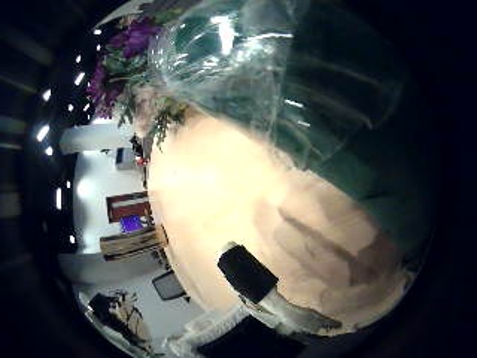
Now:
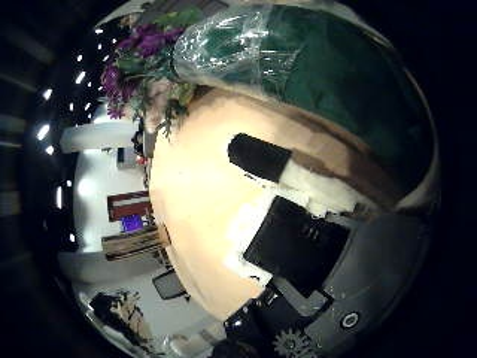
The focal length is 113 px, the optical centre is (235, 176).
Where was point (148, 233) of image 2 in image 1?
[147, 233]
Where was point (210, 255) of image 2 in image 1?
[207, 257]
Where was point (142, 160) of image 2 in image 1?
[141, 161]
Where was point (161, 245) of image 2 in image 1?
[160, 245]
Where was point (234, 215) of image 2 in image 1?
[227, 219]
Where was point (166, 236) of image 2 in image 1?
[164, 236]
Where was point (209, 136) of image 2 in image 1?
[203, 142]
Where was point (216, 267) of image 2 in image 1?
[213, 268]
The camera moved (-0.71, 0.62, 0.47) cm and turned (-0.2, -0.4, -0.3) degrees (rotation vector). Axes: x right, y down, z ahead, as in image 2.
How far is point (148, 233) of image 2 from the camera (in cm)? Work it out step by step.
Same point in image 1: (147, 233)
Lens distortion: too large to triangulate
Estimated depth ≈ 32.9 cm
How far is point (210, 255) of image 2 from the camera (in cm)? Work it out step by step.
Same point in image 1: (207, 257)
Lens distortion: too large to triangulate
Estimated depth ≈ 16.0 cm
